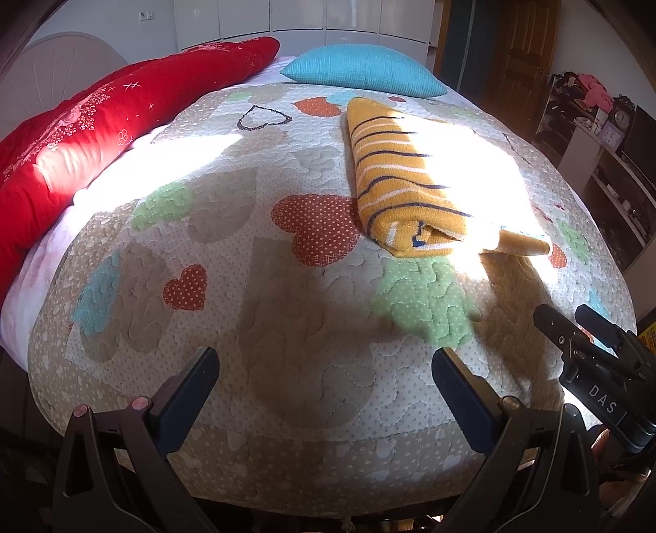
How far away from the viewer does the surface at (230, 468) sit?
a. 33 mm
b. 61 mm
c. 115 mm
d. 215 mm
c
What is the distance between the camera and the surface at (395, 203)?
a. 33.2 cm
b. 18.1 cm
b
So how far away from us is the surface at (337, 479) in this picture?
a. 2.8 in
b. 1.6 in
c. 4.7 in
c
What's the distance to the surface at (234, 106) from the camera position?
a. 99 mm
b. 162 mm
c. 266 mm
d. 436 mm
d
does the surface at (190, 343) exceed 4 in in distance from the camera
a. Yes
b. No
a
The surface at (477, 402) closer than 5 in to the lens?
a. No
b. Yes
b
